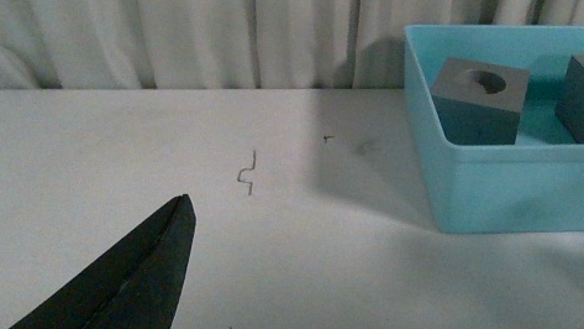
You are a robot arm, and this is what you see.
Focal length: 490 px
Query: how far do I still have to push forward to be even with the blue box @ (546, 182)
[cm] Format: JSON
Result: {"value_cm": 23.0}
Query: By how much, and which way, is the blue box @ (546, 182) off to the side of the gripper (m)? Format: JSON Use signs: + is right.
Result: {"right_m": 0.158}
